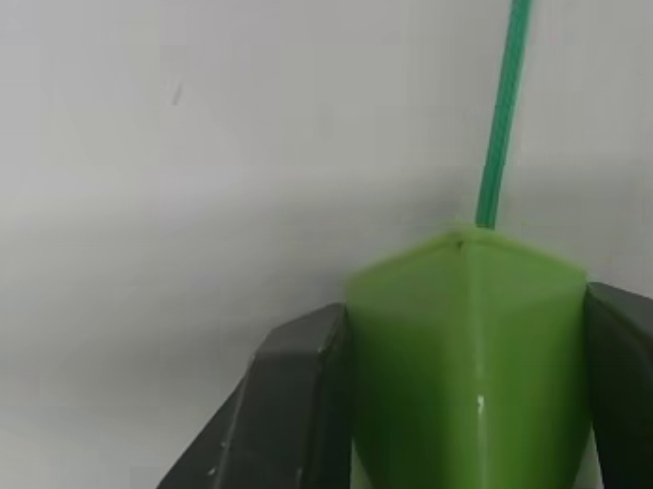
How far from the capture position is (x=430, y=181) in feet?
0.343

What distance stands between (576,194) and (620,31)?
0.078 feet

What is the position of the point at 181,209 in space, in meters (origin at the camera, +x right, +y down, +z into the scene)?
(-0.022, -0.005, 0.115)

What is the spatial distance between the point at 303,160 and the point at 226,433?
5.2 centimetres

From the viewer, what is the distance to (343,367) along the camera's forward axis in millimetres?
82

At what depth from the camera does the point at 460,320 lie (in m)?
0.077

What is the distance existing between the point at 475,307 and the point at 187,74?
0.204 ft

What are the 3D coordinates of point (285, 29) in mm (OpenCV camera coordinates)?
(-6, -32, 111)

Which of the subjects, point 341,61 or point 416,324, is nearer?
point 416,324

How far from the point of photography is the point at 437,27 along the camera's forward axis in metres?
0.105

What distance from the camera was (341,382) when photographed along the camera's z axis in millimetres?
80

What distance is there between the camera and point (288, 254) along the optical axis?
0.359ft

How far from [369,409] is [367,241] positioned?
0.027 metres

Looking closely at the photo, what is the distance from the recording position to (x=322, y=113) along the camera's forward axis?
10.9 centimetres

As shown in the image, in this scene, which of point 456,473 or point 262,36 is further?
point 262,36

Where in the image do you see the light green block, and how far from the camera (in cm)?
[469, 369], 7.5 cm

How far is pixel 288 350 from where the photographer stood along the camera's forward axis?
75 mm
